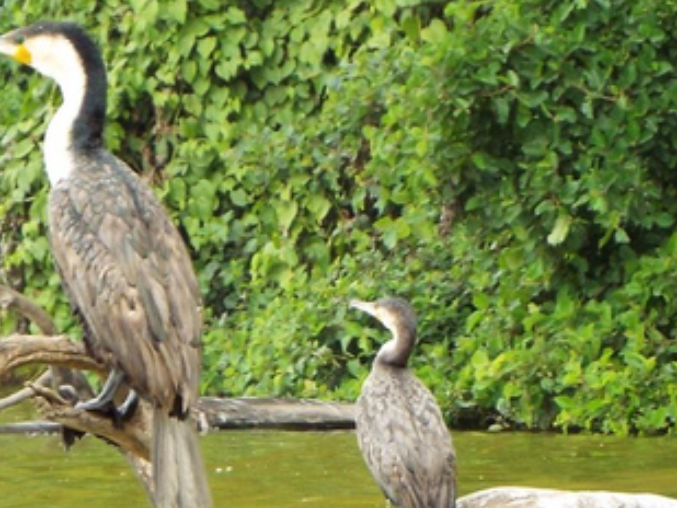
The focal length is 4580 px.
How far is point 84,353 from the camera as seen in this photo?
919 cm

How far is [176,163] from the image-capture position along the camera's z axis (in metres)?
30.8

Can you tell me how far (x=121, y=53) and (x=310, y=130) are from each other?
2.36m

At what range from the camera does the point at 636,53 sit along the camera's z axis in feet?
81.2

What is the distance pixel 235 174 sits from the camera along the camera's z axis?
98.8 ft

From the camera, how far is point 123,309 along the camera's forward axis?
31.4 feet

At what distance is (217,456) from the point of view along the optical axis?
23076 mm

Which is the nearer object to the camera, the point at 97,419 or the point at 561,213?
the point at 97,419

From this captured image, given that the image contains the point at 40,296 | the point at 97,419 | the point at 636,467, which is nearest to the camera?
the point at 97,419

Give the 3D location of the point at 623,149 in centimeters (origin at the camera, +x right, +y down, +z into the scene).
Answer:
(152, -56, 2450)

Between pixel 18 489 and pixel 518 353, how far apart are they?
4.42 m

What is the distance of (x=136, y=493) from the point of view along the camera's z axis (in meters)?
20.4

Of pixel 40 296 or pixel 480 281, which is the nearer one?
pixel 480 281

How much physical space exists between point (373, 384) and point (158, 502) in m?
4.85

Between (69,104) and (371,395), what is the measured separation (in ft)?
11.7

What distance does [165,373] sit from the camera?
9.37m

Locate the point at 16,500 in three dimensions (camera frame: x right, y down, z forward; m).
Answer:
(-1.42, 1.09, 20.22)

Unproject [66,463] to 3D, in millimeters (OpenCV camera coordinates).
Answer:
(-1350, 1040, 22764)

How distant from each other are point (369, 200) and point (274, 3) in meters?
1.68

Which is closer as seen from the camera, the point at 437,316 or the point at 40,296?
the point at 437,316

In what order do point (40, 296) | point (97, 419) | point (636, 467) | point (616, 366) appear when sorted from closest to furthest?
1. point (97, 419)
2. point (636, 467)
3. point (616, 366)
4. point (40, 296)

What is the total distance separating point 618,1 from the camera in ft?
80.5

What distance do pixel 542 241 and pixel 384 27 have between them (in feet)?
13.3
